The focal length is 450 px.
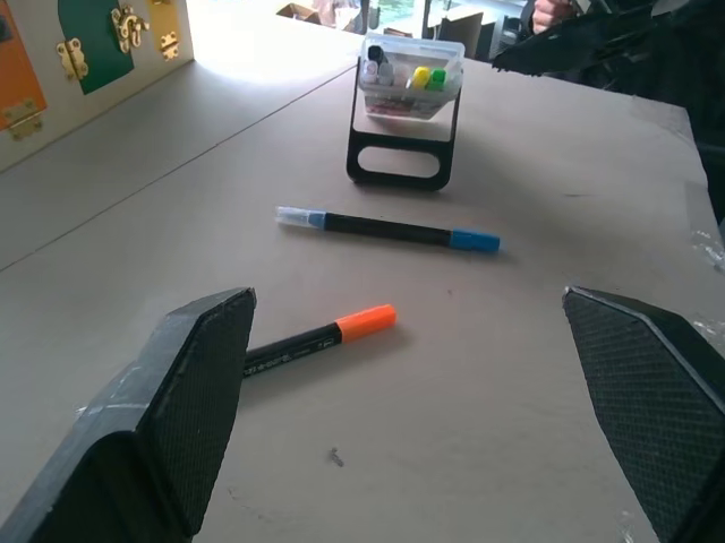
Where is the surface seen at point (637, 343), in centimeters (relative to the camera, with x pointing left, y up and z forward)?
(-4.5, -1.2, 7.3)

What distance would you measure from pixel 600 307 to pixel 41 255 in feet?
0.89

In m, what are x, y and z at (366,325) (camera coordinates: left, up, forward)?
(-0.001, -0.026, 0.223)

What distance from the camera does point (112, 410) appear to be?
0.193 ft

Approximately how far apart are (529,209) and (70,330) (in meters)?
0.30

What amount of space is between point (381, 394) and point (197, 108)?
0.32m

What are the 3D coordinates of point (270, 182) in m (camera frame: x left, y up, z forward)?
(0.067, 0.065, 0.320)

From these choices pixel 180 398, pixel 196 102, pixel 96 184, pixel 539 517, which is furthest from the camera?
pixel 196 102

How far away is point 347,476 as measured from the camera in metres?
0.17

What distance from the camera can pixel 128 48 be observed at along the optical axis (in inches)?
15.07

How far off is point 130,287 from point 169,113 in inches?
8.61

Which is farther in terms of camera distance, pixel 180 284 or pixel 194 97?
pixel 194 97

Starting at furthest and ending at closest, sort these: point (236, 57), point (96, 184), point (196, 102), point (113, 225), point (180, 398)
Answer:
1. point (236, 57)
2. point (196, 102)
3. point (96, 184)
4. point (113, 225)
5. point (180, 398)

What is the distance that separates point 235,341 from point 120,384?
2.7cm

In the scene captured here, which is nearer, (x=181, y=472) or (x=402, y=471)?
(x=181, y=472)

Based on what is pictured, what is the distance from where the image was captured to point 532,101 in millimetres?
497

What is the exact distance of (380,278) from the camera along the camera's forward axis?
25.7 cm

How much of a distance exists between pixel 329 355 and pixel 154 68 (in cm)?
36.9

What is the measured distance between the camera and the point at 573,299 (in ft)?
0.31

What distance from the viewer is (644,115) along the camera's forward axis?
1.641 feet

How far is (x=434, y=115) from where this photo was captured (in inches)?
14.90

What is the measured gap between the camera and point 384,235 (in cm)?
28.4

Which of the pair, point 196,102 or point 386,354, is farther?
point 196,102
